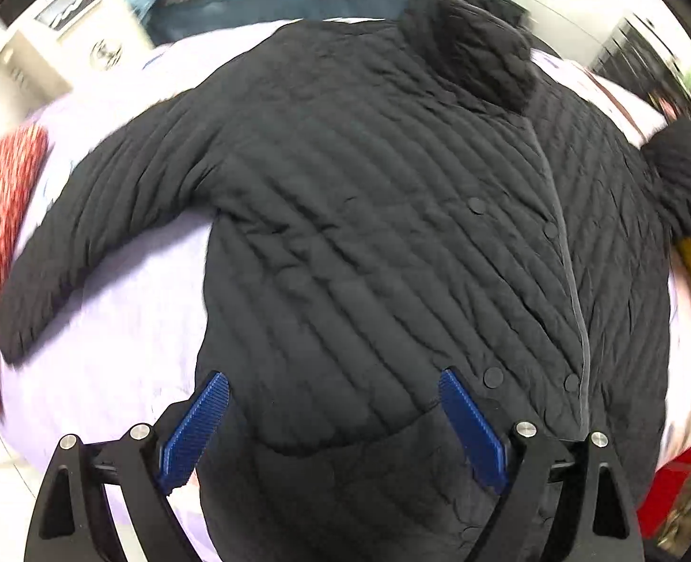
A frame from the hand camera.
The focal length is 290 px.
Question: What's the range from the camera to the point at x=104, y=134?
A: 0.125 m
B: 0.254 m
C: 0.178 m
D: 0.087 m
Answer: B

Question: How far away from the viewer does the point at x=329, y=512 sit?
A: 0.143 m
B: 0.564 m
C: 0.357 m
D: 0.226 m
Answer: A

Question: What's the depth of the point at x=186, y=389 in this frame?
A: 0.103 m
B: 0.188 m
Answer: B

Question: Now find how far the point at x=104, y=134 is from the point at x=330, y=438.
A: 0.440 m
B: 0.739 m
Answer: A

